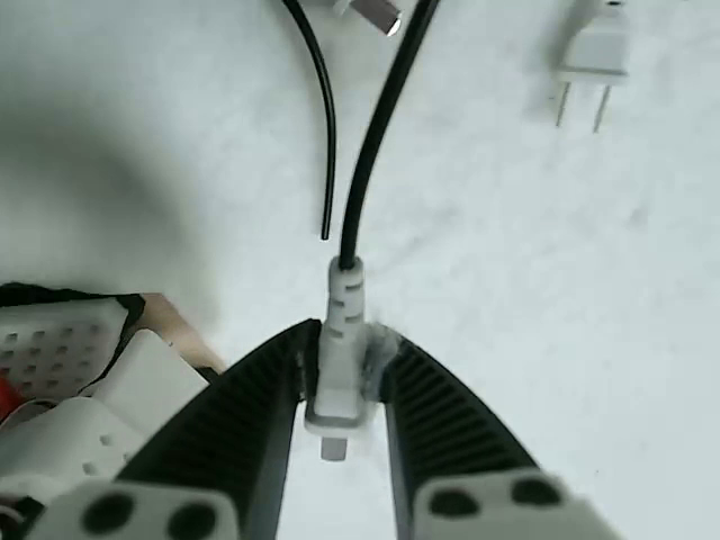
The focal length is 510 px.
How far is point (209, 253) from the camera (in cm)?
20.1
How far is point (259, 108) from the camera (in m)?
0.18
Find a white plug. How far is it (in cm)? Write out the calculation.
Location: (593, 61)
Edges: (562, 64), (623, 67)
Size in pixels = sqrt((623 - 562)**2 + (67 - 64)**2) = 61 px
True size ~ 1.9 cm
Distance = focal length * true size / size in pixels = 510 * 1.9 / 61 = 15.9 cm
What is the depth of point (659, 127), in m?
0.19
